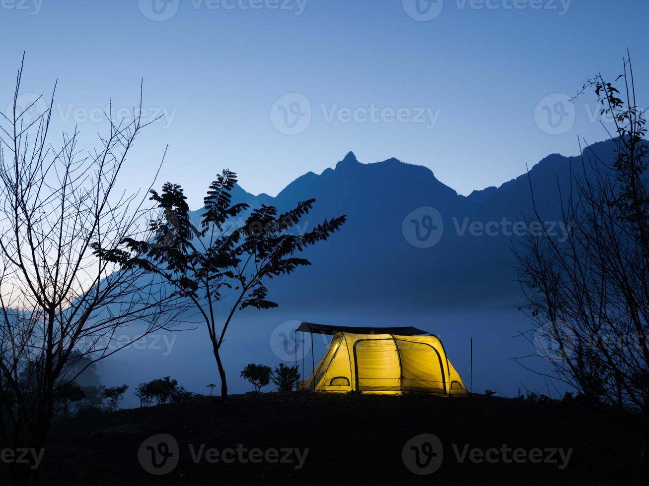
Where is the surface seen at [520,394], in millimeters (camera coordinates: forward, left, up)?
(14687, -6673, -5187)

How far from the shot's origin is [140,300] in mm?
4234

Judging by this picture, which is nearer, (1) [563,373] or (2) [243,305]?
(1) [563,373]

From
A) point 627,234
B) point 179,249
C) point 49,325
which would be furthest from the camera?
point 179,249

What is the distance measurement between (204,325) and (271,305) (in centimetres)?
235

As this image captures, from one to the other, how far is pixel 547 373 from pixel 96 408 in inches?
878

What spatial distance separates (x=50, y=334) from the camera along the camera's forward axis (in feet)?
12.7

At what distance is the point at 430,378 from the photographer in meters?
16.3

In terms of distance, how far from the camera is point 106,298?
407 cm

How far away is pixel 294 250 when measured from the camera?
47.7 feet

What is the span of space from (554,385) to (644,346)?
8.27ft

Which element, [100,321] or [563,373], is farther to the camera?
[563,373]

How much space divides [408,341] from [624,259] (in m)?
12.3

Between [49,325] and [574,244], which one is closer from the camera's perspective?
[49,325]

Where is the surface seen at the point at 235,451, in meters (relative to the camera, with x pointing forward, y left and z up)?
(8.69, 1.81, -4.21)

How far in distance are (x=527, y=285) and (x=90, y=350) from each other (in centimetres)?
642

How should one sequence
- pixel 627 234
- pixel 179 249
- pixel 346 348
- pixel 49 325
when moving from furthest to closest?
1. pixel 346 348
2. pixel 179 249
3. pixel 627 234
4. pixel 49 325

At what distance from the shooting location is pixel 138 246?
3.95m

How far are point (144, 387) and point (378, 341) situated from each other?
14.5m

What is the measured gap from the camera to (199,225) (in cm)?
1521

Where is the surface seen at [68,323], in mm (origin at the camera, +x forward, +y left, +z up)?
(3961, 2357, -742)

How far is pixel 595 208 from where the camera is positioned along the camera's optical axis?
5.04 metres

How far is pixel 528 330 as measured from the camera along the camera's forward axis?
18.7ft
